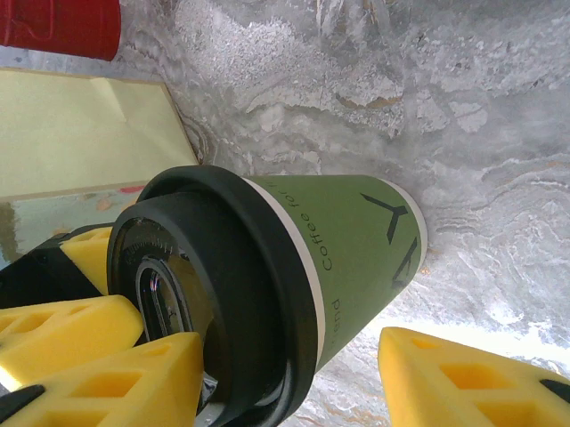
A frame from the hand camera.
So how far is the spot at (247,56) from the takeout coffee at pixel (356,241)? -> around 17.9 cm
Quick one: the spot at (167,46) nearer the lens than the spot at (247,56)? Return a boolean. -> false
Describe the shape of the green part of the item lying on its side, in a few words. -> A tapered cylinder
Depth reading at the spot at (557,181)? -> around 13.0 cm
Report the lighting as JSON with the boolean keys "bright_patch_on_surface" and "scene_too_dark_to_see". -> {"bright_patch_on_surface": true, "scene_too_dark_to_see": false}
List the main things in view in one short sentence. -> A green paper cup with a black lid lies on a grey marbled surface near yellow gripper fingers, a pale yellow flat item and part of a red object.
For this image, determine the depth of the takeout coffee at pixel (356,241). -> around 11.7 cm
